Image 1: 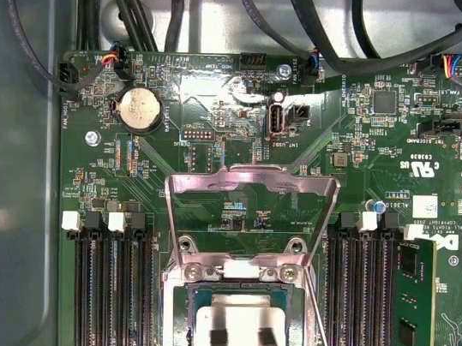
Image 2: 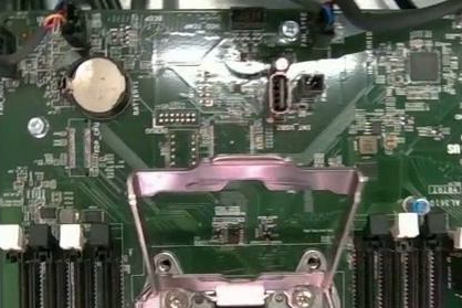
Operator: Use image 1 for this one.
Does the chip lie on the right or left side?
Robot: right
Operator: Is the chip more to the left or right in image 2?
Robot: right
